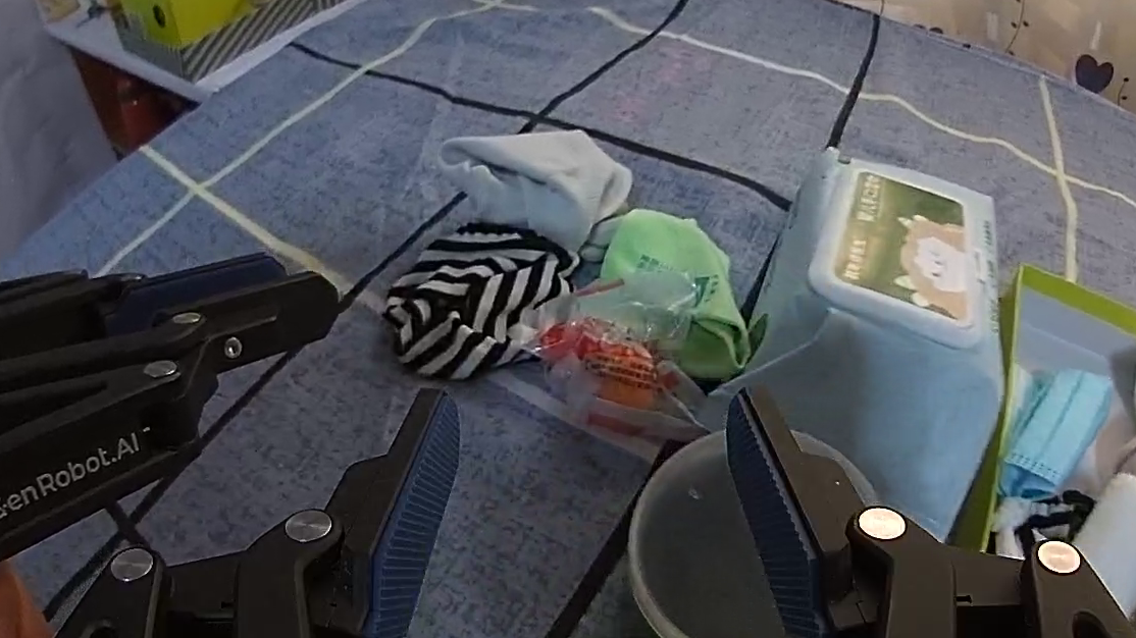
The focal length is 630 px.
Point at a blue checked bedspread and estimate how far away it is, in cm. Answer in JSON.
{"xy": [693, 77], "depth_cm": 42.2}
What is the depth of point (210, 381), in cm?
11.9
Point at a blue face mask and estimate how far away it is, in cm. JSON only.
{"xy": [1055, 419], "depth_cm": 17.8}
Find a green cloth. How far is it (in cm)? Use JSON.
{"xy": [673, 276], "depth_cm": 25.7}
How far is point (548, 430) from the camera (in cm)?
23.3
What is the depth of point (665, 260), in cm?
27.8
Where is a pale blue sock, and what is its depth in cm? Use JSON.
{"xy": [540, 174], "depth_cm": 27.1}
